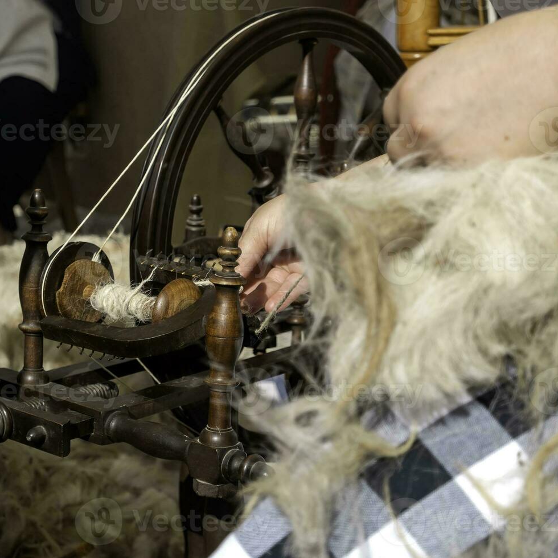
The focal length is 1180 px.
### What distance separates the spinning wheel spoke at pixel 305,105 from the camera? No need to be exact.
It's 1.6 m away.

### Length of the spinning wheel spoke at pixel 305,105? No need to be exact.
around 0.2 m

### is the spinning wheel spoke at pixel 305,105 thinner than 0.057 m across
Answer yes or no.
yes

